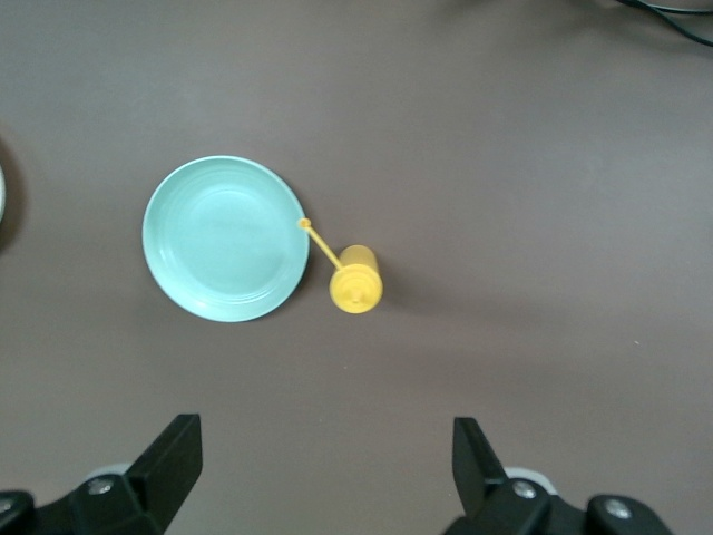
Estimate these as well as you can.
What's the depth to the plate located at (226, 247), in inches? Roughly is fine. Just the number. 21
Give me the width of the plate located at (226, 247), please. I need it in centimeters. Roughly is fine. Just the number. 20
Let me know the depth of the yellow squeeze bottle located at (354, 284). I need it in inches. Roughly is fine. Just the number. 15
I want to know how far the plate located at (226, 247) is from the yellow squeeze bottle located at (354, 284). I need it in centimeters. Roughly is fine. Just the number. 22
